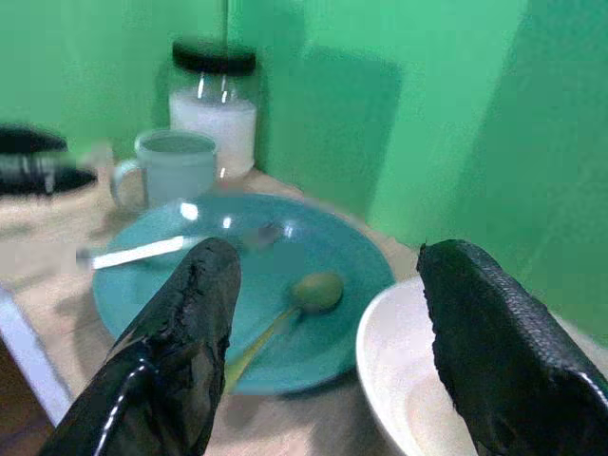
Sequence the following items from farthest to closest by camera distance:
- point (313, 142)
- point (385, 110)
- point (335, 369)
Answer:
point (313, 142), point (385, 110), point (335, 369)

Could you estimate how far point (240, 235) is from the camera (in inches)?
14.29

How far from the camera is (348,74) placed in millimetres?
403

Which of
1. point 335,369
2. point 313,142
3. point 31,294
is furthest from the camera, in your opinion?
point 313,142

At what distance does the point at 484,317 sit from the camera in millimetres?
70

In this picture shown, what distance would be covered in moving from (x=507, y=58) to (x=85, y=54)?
429mm

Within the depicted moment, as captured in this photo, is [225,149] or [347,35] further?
[225,149]

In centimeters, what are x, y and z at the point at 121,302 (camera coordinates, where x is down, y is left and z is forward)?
(5.3, 12.7, 26.6)

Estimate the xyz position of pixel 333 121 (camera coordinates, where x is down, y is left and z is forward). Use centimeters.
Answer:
(-11.7, -3.4, 42.9)

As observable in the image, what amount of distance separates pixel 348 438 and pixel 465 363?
176mm

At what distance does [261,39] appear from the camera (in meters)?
0.47

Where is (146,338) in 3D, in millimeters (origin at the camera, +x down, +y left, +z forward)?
(18, 25, 62)

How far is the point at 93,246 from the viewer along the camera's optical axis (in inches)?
13.85

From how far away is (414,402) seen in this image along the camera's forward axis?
24.0 cm

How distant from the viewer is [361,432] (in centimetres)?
22.8

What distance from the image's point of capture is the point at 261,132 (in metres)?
0.51

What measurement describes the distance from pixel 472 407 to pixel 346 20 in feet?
1.30

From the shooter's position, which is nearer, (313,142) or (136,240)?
(136,240)

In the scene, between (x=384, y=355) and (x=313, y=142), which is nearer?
(x=384, y=355)

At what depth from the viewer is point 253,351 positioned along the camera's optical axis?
0.23 meters

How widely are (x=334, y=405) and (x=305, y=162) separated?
0.30m

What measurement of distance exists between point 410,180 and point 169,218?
23.6cm

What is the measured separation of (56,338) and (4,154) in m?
0.13
